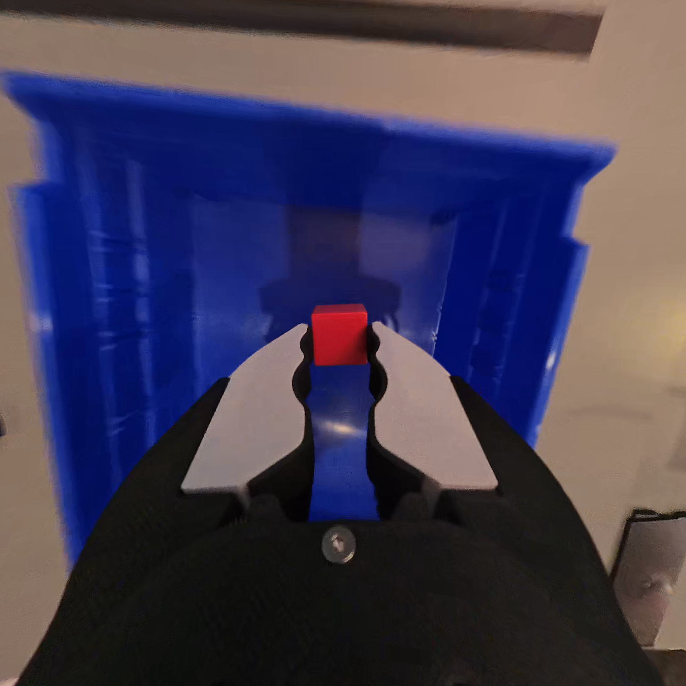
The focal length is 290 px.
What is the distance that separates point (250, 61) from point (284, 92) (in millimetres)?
26

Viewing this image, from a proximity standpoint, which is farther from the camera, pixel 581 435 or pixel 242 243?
pixel 581 435

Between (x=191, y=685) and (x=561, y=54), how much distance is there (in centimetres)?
31.1

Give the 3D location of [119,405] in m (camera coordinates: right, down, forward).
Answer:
(-0.120, 0.034, 0.154)

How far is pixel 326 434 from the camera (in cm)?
24.2

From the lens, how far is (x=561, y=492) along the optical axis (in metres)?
0.06

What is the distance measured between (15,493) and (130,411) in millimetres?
210

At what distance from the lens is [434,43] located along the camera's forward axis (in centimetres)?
17.9

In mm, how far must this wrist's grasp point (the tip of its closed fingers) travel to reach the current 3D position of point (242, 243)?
109

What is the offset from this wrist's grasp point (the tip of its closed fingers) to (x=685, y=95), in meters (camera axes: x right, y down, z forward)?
(0.225, -0.155, 0.043)

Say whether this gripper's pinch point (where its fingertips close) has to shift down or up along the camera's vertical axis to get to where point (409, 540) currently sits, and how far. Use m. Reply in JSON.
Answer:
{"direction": "down", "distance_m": 0.041}

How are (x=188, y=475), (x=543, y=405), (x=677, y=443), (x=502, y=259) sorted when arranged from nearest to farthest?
(x=188, y=475), (x=543, y=405), (x=502, y=259), (x=677, y=443)

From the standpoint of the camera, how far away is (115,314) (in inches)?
5.69

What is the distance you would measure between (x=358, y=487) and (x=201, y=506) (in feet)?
0.73

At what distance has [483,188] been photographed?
0.14 m

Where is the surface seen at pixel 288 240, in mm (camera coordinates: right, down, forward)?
(-38, -72, 202)

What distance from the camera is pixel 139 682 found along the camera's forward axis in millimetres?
37

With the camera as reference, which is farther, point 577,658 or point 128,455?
point 128,455

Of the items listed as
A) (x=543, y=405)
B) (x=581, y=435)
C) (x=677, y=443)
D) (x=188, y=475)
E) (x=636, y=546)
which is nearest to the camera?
(x=188, y=475)

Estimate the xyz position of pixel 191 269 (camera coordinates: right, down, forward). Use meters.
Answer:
(-0.107, -0.052, 0.202)

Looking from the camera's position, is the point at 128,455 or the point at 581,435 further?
the point at 581,435

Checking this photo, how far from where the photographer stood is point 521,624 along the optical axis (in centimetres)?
4.1

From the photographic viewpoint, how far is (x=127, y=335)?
15.3 centimetres

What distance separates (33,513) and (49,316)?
269mm

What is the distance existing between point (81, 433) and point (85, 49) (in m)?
0.23

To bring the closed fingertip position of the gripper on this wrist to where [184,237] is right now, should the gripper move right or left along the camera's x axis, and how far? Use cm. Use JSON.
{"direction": "left", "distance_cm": 10.4}

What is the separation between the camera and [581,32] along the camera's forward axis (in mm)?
179
